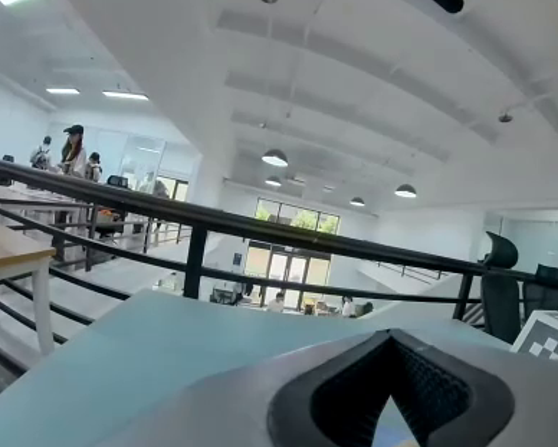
Which is nearer in depth, pixel column 502, row 154 or pixel column 509, row 98?
=> pixel column 509, row 98
Which is nearer in depth, pixel column 377, row 108 or pixel column 345, row 28?
=> pixel column 345, row 28
Which is nearer in depth, pixel column 498, row 109 or pixel column 532, row 232?
=> pixel column 498, row 109
Report the depth value at pixel column 351, row 33. In feet, please.
=> ~7.7 feet
